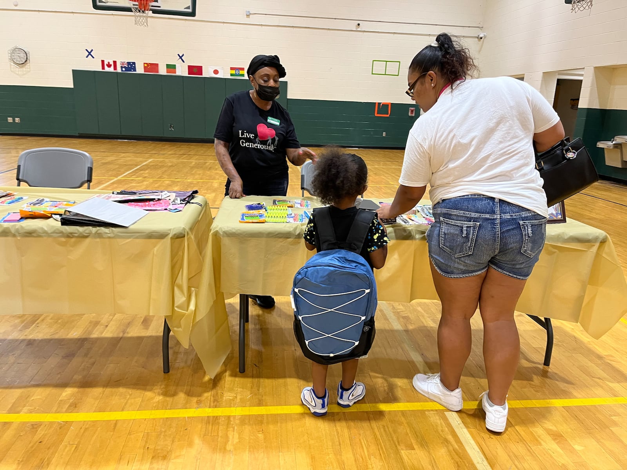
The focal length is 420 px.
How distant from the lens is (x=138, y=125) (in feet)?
37.0

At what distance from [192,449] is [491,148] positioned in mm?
1517

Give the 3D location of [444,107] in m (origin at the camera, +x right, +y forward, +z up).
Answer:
(0.45, 1.46, 0.44)

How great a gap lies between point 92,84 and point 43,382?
1093 centimetres

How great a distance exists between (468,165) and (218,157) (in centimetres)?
151

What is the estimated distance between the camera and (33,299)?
5.86ft

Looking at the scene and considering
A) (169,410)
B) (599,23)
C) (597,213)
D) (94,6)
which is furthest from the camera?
(94,6)

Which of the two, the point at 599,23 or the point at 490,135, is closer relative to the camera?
the point at 490,135

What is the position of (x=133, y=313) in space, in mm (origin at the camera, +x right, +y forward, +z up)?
(-776, 1828, -340)

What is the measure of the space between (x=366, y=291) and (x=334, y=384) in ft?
2.22

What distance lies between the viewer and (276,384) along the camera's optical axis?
1.98 m

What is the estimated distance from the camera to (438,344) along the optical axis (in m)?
1.77

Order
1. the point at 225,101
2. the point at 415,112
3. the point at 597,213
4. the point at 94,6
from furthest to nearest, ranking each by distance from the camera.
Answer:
the point at 415,112 > the point at 94,6 > the point at 597,213 > the point at 225,101

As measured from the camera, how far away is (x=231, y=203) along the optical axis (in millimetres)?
2273

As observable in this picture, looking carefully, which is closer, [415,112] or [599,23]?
[599,23]

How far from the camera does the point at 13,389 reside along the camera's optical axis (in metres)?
1.85

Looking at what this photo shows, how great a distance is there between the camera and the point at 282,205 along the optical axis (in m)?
2.25

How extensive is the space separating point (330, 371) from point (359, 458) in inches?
22.5

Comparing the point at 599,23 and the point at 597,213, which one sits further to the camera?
the point at 599,23

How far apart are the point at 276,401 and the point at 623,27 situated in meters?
8.86

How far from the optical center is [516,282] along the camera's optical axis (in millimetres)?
1592

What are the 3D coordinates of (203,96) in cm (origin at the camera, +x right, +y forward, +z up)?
(-290, 1114, 365)

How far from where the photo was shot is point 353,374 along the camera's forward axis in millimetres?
1811
